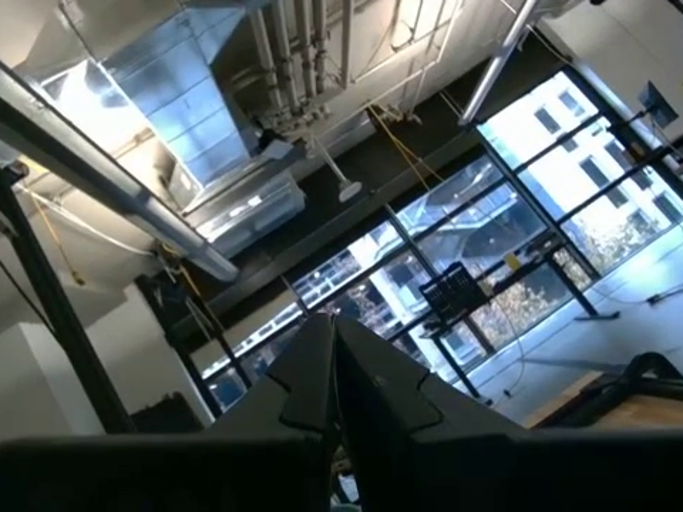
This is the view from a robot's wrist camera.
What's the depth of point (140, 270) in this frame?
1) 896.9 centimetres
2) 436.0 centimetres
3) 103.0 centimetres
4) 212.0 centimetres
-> 2
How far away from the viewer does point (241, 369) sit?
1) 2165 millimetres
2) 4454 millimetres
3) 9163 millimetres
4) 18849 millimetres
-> 2
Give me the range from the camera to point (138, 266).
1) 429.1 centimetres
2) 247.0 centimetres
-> 1
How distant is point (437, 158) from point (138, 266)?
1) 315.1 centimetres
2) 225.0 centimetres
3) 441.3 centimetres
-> 1
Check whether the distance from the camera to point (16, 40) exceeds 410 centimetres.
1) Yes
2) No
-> 2
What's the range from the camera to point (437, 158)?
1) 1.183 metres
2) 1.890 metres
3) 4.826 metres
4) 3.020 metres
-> 3
